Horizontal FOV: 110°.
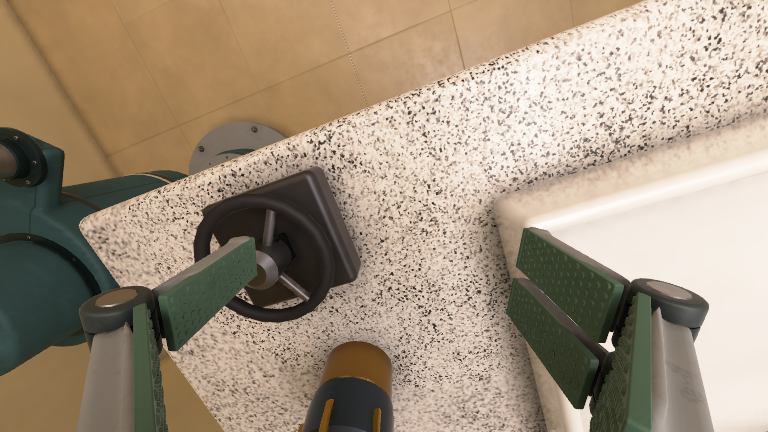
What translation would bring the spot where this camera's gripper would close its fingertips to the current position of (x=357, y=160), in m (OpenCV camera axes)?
(-0.027, -0.086, 0.099)

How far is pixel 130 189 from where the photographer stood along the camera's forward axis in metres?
0.587

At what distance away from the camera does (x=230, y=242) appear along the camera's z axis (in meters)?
0.159

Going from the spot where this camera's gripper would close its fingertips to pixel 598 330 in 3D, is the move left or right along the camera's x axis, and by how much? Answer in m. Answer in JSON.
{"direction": "right", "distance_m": 0.083}

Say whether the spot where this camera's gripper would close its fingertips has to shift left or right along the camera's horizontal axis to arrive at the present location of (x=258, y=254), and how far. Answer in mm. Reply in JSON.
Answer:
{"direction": "left", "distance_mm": 99}

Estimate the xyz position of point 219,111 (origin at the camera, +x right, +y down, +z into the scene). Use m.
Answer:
(-0.693, -0.440, 1.143)

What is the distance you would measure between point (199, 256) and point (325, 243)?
0.109m

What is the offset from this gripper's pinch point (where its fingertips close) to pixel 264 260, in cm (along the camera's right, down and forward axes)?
(-9.5, 0.4, 4.0)

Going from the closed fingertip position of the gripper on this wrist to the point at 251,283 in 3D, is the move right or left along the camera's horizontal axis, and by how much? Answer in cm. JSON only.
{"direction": "left", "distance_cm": 10.7}

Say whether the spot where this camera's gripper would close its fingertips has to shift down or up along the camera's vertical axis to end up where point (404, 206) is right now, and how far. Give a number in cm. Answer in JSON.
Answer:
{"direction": "up", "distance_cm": 4.1}

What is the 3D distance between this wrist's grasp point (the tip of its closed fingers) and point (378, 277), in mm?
144

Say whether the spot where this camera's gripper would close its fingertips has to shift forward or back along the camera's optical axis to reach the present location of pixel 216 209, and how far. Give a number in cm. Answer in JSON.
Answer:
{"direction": "forward", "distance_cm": 4.2}

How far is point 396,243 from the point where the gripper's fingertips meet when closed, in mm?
125

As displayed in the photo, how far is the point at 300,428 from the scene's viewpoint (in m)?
0.273

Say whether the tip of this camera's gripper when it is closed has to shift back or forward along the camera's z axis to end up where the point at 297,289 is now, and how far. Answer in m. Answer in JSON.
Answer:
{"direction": "forward", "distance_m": 0.063}

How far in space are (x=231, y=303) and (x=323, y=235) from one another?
0.109 m

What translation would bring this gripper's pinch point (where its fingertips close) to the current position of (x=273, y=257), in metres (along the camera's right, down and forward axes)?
(-0.089, 0.003, 0.045)

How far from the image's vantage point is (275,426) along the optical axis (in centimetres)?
39.7

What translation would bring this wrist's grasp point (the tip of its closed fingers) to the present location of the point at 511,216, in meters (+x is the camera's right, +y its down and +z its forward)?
(0.108, -0.030, 0.059)

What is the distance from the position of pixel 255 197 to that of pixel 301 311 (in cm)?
10.6
